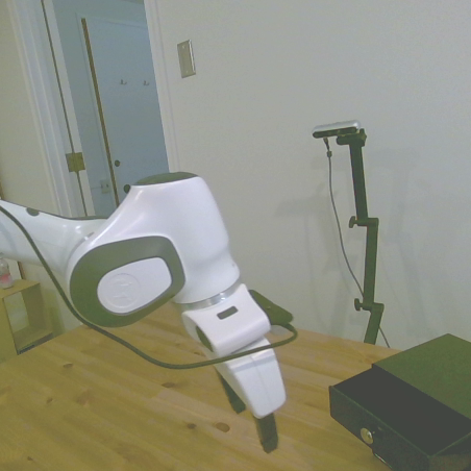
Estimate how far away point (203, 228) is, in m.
0.410
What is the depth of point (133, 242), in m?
0.386
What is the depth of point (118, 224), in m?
0.398
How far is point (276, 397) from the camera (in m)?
0.410
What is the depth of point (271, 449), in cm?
49.0
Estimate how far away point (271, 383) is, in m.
0.406
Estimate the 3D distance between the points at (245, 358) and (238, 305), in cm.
5.6
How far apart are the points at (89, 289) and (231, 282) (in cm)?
14.8
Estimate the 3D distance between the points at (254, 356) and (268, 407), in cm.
5.5
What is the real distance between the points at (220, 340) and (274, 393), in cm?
7.9
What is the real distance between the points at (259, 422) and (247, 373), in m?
0.101
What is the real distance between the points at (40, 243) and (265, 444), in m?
0.350
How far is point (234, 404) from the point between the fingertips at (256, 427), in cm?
4.4
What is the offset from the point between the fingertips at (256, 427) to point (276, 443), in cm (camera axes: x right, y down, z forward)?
1.8, -0.1, -4.6
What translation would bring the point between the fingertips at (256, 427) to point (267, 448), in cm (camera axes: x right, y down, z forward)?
0.6, 0.3, -4.9
